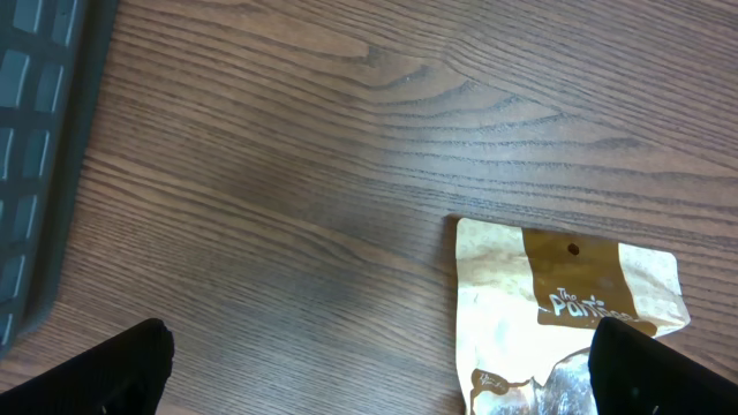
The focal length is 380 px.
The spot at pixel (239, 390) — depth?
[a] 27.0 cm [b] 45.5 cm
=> a
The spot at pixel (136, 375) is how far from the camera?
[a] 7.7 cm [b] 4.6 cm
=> a
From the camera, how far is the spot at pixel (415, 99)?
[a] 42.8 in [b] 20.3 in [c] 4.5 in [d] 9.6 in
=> d
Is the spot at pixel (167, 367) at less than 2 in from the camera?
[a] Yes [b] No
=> b
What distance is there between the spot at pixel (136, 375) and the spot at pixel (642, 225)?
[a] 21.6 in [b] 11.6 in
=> b
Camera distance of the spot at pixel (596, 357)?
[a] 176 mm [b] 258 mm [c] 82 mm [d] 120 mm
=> c
